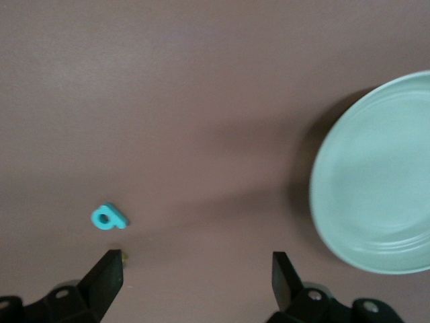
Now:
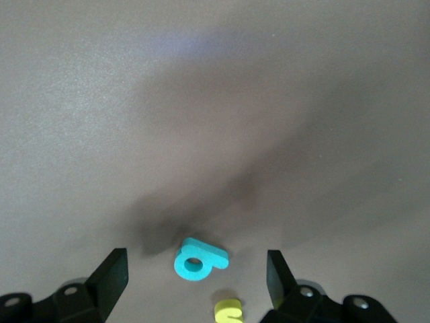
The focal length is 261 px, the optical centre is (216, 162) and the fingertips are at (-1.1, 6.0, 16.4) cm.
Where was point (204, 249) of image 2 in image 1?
[113, 213]
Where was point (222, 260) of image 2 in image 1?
[122, 224]
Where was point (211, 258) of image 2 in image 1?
[116, 219]
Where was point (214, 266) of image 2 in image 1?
[116, 225]
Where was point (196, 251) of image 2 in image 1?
[108, 212]
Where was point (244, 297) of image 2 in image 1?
[128, 253]
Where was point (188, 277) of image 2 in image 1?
[97, 225]
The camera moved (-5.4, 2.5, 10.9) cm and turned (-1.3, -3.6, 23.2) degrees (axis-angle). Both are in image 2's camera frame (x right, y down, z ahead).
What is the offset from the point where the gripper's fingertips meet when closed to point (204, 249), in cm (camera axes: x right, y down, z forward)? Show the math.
Same point in image 1: (113, 213)
Lens distortion: small
Corrected for the turn = (113, 213) rotated by (1.3, 3.6, -23.2) degrees = (158, 238)
Disparity in x = 158 - 204 = -46 px
Pixels from centre = 158 - 216 = -58 px
Depth = (focal length * move right - pixels from centre * move ahead) / disparity = (261 * (-5.4) - (-58) * 10.9) / (-46) = (-1409.4 - (-632.2)) / (-46) = -777.2 / (-46) = 16.9 cm
Right of the camera = (x - centre x) * depth / focal length = (204 - 216) * 16.9 / 261 = -0.8 cm
Down from the camera = (y - centre y) * depth / focal length = (249 - 162) * 16.9 / 261 = 5.6 cm
Offset = (right, down, depth) - fingertips = (-0.8, 5.6, 16.9) - (-1.1, 6.0, 16.4) = (0.3, -0.4, 0.5) cm
Between the fingers? maybe
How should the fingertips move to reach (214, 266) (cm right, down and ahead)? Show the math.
Same point in image 1: (116, 225)
Lens distortion: small
Corrected for the turn = (116, 225) rotated by (1.3, 3.6, -23.2) degrees = (165, 248)
Disparity in x = 165 - 214 = -49 px
Pixels from centre = 165 - 216 = -51 px
Depth = (focal length * move right - pixels from centre * move ahead) / disparity = (261 * (-5.4) - (-51) * 10.9) / (-49) = (-1409.4 - (-555.9)) / (-49) = -853.5 / (-49) = 17.4 cm
Right of the camera = (x - centre x) * depth / focal length = (214 - 216) * 17.4 / 261 = -0.1 cm
Down from the camera = (y - centre y) * depth / focal length = (266 - 162) * 17.4 / 261 = 6.9 cm
Offset = (right, down, depth) - fingertips = (-0.1, 6.9, 17.4) - (-1.1, 6.0, 16.4) = (1.0, 0.9, 1.0) cm
Between the fingers? maybe
